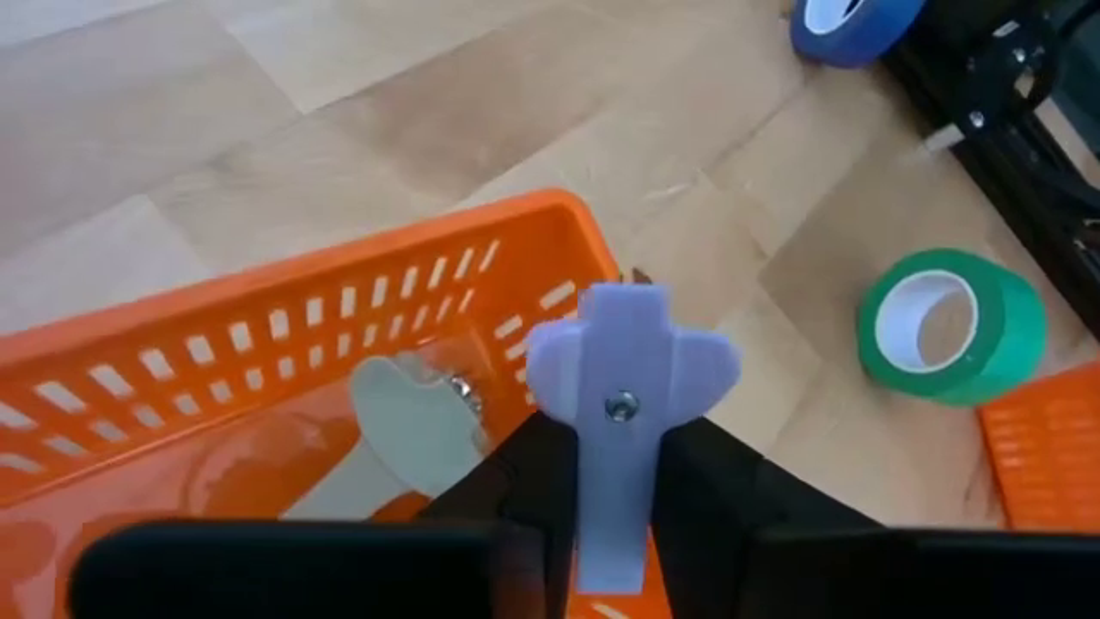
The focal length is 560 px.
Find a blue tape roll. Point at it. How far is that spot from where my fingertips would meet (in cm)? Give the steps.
Where the fingertips would meet: at (606, 412), depth ≈ 11.0 cm
Blue tape roll: at (851, 26), depth ≈ 26.7 cm
Forward = object depth - fingertip depth = 26.7 - 11.0 = 15.7 cm
Right of the fingertips ≈ 13.4 cm
Down from the fingertips ≈ -15.9 cm
Total distance = sqrt(forward^2 + right^2 + down^2) = sqrt(15.7^2 + 13.4^2 + (-15.9)^2) = 26.1 cm
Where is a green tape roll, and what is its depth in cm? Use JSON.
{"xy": [949, 327], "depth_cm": 21.8}
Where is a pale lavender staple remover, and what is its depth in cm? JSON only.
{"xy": [623, 387], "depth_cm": 8.7}
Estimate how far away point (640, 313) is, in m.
0.085
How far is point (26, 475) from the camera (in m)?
0.114
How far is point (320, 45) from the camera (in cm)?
17.7
